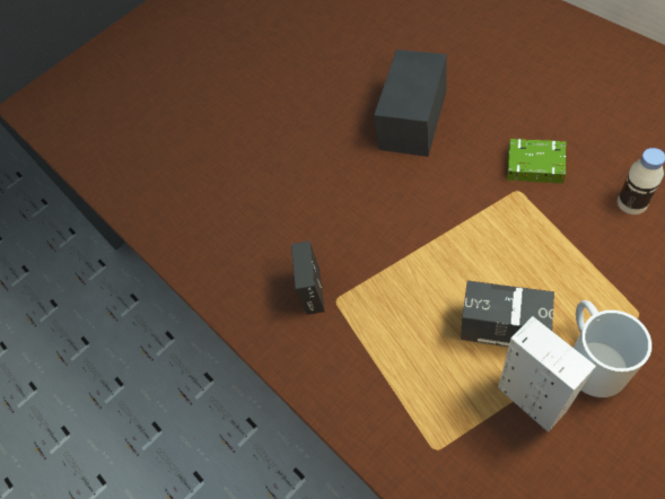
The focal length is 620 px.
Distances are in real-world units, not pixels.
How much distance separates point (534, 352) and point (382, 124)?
1.666 ft

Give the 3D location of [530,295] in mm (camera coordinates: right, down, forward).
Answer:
(273, 63, 852)

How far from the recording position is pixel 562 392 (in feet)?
2.316

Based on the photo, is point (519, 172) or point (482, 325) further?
point (519, 172)

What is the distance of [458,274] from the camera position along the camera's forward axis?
3.201 ft

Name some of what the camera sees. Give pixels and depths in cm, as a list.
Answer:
- bottle [641, 182]: 91.5 cm
- box [411, 102]: 104.5 cm
- mug [611, 348]: 87.9 cm

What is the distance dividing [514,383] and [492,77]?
62.2 centimetres

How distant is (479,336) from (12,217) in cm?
166.5

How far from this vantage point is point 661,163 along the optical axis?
2.902 ft

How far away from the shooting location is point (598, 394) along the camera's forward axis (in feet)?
2.766

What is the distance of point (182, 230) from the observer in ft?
3.609

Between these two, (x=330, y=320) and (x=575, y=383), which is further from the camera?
(x=330, y=320)

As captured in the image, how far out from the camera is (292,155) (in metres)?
1.149

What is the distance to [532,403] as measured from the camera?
0.811 metres

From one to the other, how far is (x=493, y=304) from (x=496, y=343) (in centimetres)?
8.2

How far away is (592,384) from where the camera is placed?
82.3 cm

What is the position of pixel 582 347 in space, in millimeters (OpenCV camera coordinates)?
(319, 125, 789)
